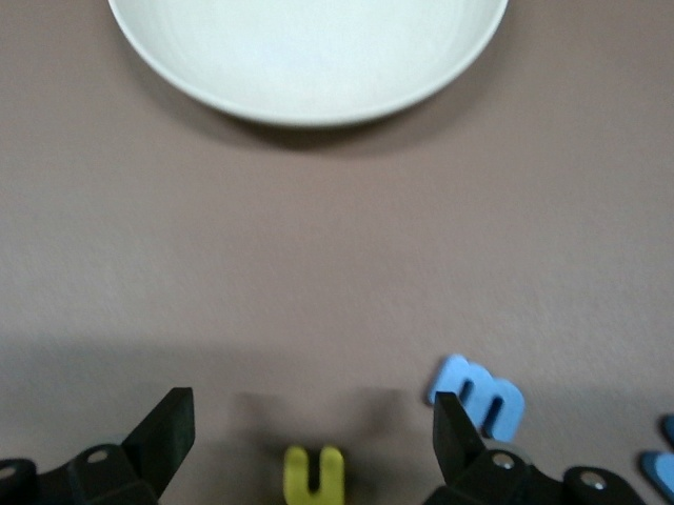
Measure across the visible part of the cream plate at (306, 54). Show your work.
True size: about 14.5 cm
Edge pixels: (146, 64), (471, 64)
Size in pixels = 471 - 146 = 325 px
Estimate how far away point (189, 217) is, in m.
0.192
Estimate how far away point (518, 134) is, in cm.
20.6
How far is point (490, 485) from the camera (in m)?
0.095
